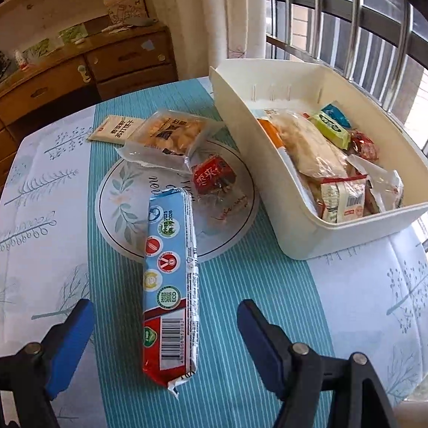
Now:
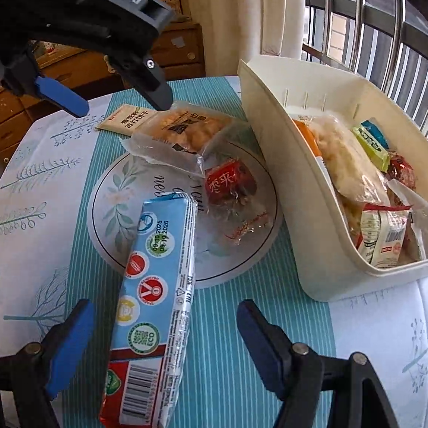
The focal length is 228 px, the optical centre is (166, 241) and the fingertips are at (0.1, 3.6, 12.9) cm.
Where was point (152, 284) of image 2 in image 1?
[168, 257]
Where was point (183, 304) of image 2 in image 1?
[193, 268]
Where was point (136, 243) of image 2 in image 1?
[150, 230]
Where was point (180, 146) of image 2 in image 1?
[169, 150]
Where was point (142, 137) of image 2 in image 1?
[135, 145]
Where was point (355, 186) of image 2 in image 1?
[313, 166]
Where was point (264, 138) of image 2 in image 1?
[237, 134]
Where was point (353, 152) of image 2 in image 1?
[309, 139]
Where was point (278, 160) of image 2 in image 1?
[249, 152]
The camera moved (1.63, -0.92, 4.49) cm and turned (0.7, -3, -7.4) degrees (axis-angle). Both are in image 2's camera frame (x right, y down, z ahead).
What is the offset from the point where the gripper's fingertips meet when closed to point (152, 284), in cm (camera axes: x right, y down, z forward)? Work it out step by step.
Same point in image 1: (168, 257)
Lens distortion: small
Without the rotation = (168, 257) rotated by (-0.7, 3, 7.4) degrees = (178, 261)
Shift in x = 178 - 152 = 26 px
Pixels from centre = 178 - 166 = 12 px
Depth = (focal length * move right - pixels from centre * move ahead) / shift = (228 * 1.63 - 12 * 4.49) / 26 = (371.64 - 53.88) / 26 = 317.76 / 26 = 12.2 cm
Right of the camera = (x - centre x) * depth / focal length = (152 - 166) * 12.2 / 228 = -0.7 cm
Down from the camera = (y - centre y) * depth / focal length = (284 - 241) * 12.2 / 228 = 2.3 cm
From the fingertips = (right, down, depth) - fingertips = (-0.7, 2.3, 12.2) - (0.1, 3.6, 12.9) = (-0.8, -1.3, -0.7) cm
Would closing now pinch that exact spot? maybe
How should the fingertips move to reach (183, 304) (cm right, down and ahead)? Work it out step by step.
Same point in image 1: (193, 268)
Lens distortion: small
Without the rotation = (193, 268) rotated by (-0.7, 3, 7.4) degrees = (201, 275)
Shift in y = 275 - 304 = -29 px
Pixels from centre = 275 - 241 = 34 px
Depth = (focal length * move down - pixels from centre * move ahead) / shift = (228 * (-0.92) - 34 * 4.49) / (-29) = (-209.76 - 152.66) / (-29) = -362.42 / (-29) = 12.5 cm
Right of the camera ≈ 1.0 cm
Down from the camera ≈ 3.6 cm
From the fingertips = (right, down, depth) - fingertips = (1.0, 3.6, 12.5) - (0.1, 3.6, 12.9) = (0.9, 0.0, -0.4) cm
Would closing now pinch that exact spot? yes
